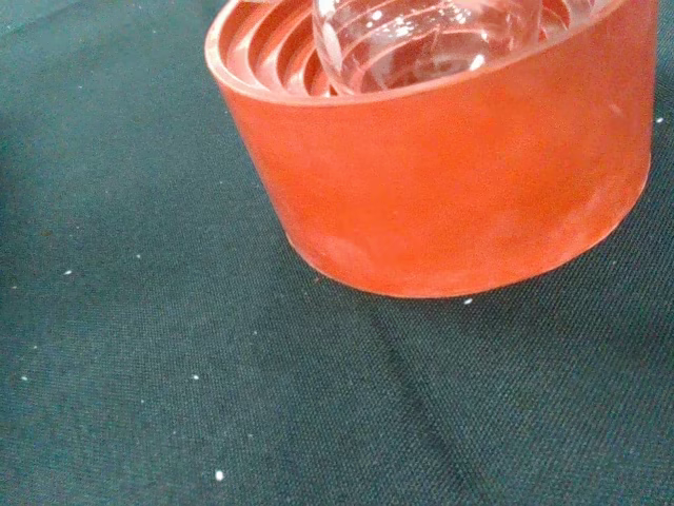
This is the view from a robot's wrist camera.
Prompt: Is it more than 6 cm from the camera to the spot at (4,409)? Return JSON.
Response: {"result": true}

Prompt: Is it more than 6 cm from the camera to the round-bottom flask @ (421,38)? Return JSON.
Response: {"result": true}

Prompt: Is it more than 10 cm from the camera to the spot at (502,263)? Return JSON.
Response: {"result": true}

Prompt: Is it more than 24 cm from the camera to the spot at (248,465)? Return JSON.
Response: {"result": false}

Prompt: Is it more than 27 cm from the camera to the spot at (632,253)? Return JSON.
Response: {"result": false}

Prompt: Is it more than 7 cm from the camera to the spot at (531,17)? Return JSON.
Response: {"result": true}

